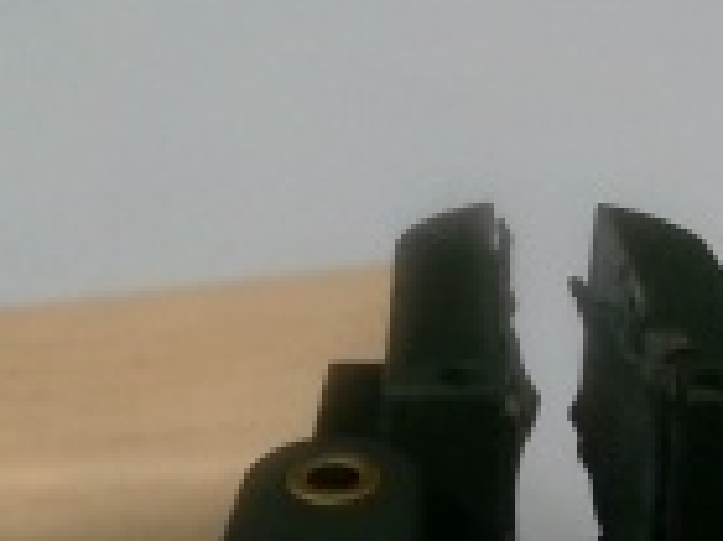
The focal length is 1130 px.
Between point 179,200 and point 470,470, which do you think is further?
point 179,200

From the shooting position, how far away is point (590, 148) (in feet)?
1.052

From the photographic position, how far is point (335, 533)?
0.219 feet

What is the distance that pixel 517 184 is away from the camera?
31.4cm

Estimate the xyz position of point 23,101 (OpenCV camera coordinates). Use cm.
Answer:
(-11.1, -5.6, 38.2)

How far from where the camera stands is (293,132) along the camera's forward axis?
1.138 ft

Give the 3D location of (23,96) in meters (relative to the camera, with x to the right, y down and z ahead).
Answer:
(-0.112, -0.058, 0.383)

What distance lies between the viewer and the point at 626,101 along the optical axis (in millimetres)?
334

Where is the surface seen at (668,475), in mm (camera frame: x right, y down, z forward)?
(22, 14, 78)

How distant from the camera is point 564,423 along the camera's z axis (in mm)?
252

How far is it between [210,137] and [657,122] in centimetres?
13.5

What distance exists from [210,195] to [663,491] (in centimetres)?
26.2

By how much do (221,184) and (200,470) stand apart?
248 mm

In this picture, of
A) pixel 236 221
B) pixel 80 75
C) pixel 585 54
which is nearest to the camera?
pixel 236 221

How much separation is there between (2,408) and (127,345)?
14 millimetres

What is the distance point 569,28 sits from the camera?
14.36 inches

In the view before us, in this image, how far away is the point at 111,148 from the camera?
355 mm

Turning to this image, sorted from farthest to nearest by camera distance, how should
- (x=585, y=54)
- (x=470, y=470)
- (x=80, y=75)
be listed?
(x=80, y=75) > (x=585, y=54) > (x=470, y=470)

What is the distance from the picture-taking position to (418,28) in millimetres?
378

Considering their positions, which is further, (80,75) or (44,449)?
(80,75)

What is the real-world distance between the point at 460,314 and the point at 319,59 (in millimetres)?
297

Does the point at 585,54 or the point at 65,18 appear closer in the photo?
the point at 585,54
